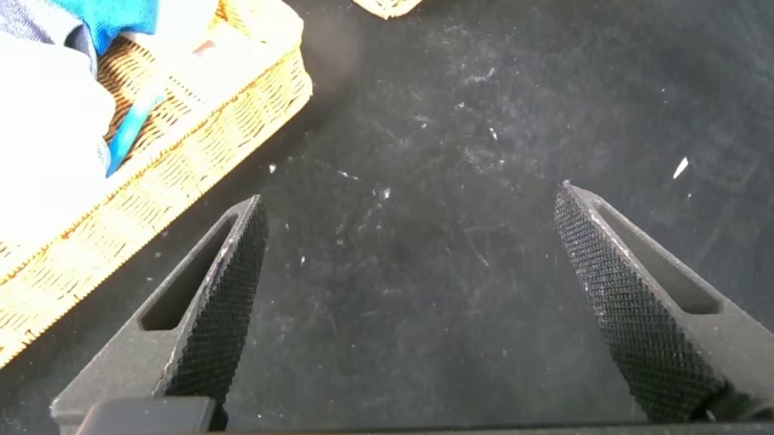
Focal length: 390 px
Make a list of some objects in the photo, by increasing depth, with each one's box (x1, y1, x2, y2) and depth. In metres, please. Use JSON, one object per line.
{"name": "white cloth", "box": [0, 34, 115, 245], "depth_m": 0.231}
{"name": "wicker basket", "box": [0, 0, 312, 367], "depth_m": 0.254}
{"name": "blue plastic pen", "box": [106, 74, 168, 176], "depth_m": 0.312}

